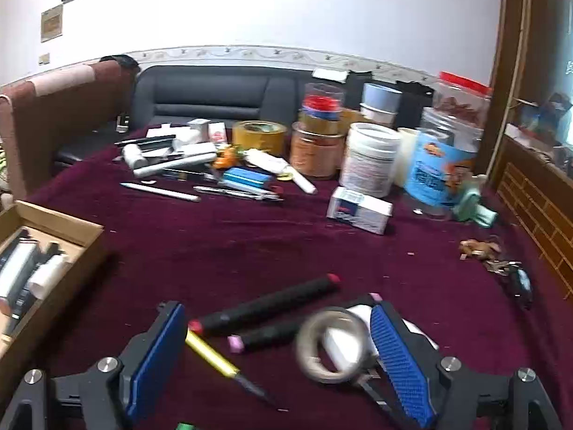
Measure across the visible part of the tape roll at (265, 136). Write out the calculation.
True size ≈ 10.7 cm
Edge pixels: (232, 129), (284, 141)
Size in the image = √((284 − 232)² + (141 − 129)²) = 53 px
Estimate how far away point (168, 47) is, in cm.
146.3
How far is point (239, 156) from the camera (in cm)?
49.7
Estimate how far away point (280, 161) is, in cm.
52.5
